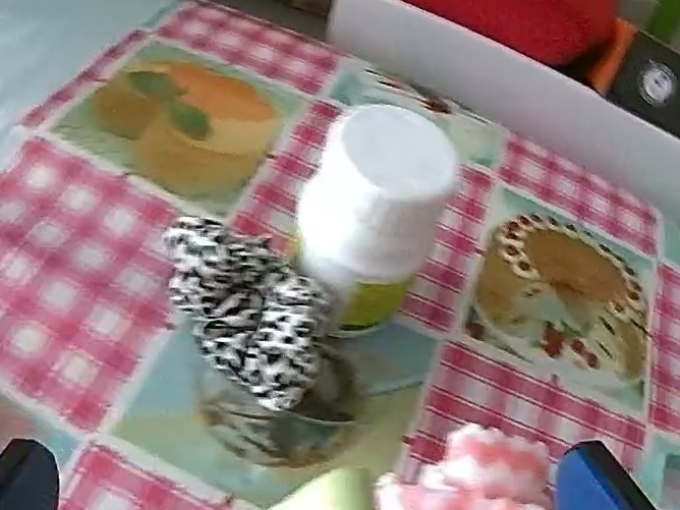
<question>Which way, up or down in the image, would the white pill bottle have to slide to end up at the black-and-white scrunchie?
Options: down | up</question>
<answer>down</answer>
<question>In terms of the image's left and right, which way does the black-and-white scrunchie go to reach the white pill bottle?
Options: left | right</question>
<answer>right</answer>
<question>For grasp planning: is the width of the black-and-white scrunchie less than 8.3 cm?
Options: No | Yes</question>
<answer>Yes</answer>
